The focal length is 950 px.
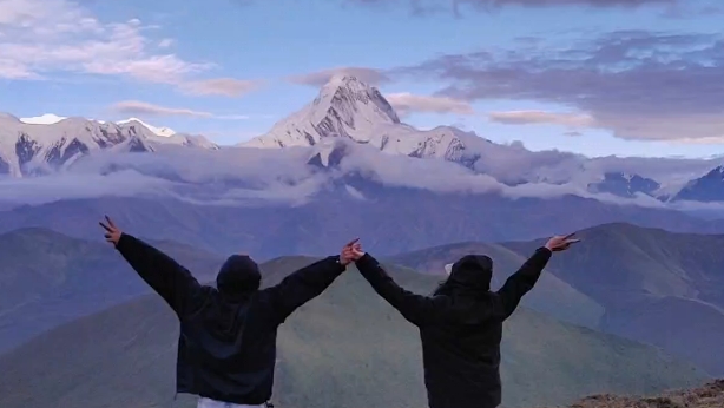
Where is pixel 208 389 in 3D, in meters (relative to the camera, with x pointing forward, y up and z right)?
(9.83, -1.91, -1.57)

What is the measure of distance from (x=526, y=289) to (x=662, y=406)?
567 inches

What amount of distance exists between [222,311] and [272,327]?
557 millimetres

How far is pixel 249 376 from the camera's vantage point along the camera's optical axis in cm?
986

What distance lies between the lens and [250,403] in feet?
32.4

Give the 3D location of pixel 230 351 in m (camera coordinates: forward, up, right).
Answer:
(9.81, -1.52, -1.34)

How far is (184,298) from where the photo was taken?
10.2 metres

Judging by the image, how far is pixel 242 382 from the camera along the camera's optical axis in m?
9.84

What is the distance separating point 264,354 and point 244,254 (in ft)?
4.53

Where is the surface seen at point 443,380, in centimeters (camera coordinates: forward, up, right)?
(1016, -191, 89)

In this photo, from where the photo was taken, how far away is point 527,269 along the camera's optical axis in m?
10.6

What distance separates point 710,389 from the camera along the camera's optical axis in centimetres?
2598

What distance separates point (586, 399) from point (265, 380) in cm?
1975

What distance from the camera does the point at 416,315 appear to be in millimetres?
10186

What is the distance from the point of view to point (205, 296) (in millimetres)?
10111

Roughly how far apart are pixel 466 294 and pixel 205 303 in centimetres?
277

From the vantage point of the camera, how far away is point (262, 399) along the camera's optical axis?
32.6 feet

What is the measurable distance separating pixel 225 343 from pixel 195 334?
0.36 m
